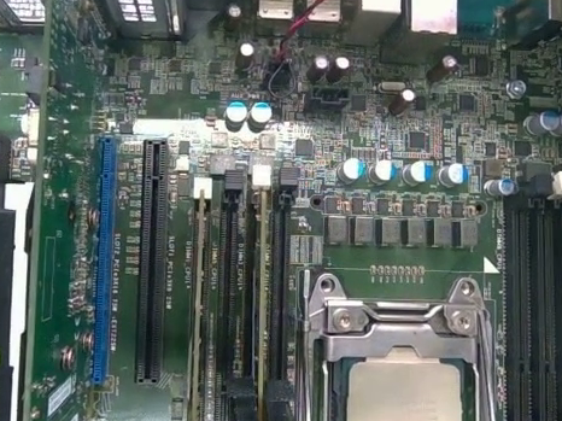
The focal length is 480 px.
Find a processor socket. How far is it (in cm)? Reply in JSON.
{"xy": [399, 372], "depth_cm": 17.8}
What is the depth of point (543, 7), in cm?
17.5
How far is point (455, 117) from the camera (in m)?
0.193
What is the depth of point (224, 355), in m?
0.181
